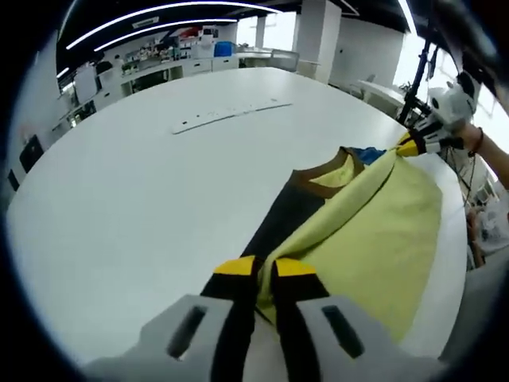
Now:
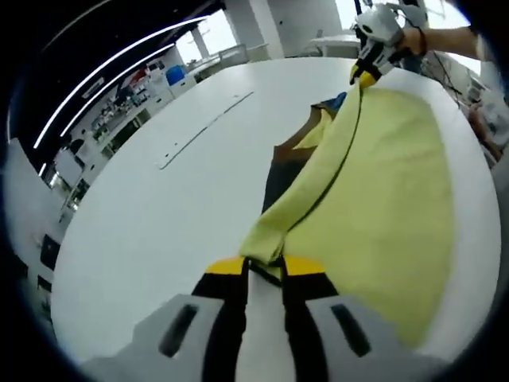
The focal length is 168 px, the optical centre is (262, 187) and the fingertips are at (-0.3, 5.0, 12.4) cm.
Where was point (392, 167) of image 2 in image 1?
[391, 237]
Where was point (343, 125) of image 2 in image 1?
[369, 181]
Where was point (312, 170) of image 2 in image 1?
[329, 211]
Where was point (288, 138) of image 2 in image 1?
[308, 168]
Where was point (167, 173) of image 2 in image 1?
[180, 141]
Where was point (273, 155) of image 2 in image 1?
[290, 177]
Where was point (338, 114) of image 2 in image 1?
[368, 169]
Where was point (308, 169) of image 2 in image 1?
[327, 209]
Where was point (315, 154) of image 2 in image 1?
[336, 197]
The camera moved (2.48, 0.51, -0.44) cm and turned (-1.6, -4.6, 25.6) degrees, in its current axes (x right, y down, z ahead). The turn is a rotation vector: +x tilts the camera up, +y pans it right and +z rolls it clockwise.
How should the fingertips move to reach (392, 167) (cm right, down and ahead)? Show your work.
In image 1: (391, 237)
Lens distortion: too large to triangulate
Depth ≈ 14.0 cm
Right of the camera ≈ 14.0 cm
Down from the camera ≈ -2.2 cm
Offset = (right, down, depth) - fingertips = (14.0, -2.2, 14.0) - (-0.3, 5.0, 12.4) = (14.3, -7.2, 1.6) cm
Between the fingers? no
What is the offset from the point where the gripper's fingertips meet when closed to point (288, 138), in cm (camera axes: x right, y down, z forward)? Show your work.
In image 1: (308, 168)
Lens distortion: small
Corrected for the turn = (308, 168) rotated by (1.6, 4.6, -25.6) degrees = (308, 141)
Disparity in x = 308 - 288 = 20 px
Pixels from centre = 308 - 262 = 46 px
Depth = (focal length * move right - pixels from centre * move ahead) / disparity = (168 * 2.48 - 46 * (-0.44)) / 20 = (416.64 - (-20.24)) / 20 = 436.88 / 20 = 21.8 cm
Right of the camera ≈ 3.5 cm
Down from the camera ≈ -6.6 cm
Offset = (right, down, depth) - fingertips = (3.5, -6.6, 21.8) - (-0.3, 5.0, 12.4) = (3.8, -11.6, 9.4) cm
Between the fingers? no
